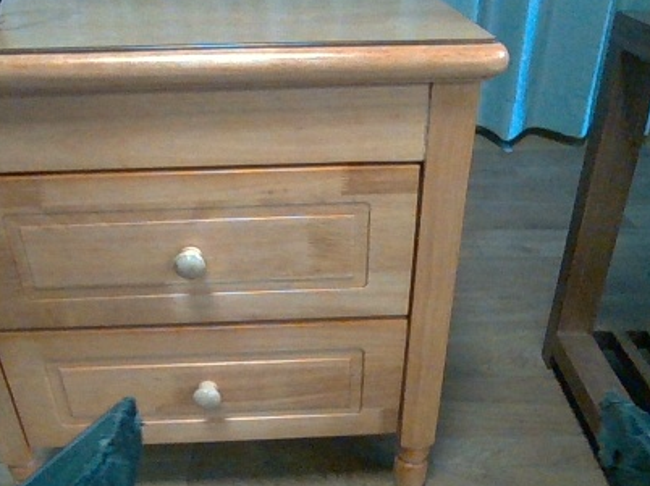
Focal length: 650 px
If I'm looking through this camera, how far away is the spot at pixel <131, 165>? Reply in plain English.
Looking through the camera, the spot at pixel <131, 165> is about 0.485 m away.

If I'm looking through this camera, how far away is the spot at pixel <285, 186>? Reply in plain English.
Looking through the camera, the spot at pixel <285, 186> is about 0.505 m away.

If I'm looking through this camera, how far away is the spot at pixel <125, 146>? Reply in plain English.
Looking through the camera, the spot at pixel <125, 146> is about 0.476 m away.

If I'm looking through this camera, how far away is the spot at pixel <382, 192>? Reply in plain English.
Looking through the camera, the spot at pixel <382, 192> is about 0.513 m away.

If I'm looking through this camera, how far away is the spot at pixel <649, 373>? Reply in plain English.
Looking through the camera, the spot at pixel <649, 373> is about 0.800 m away.

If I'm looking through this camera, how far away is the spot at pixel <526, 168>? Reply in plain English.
Looking through the camera, the spot at pixel <526, 168> is about 1.470 m away.

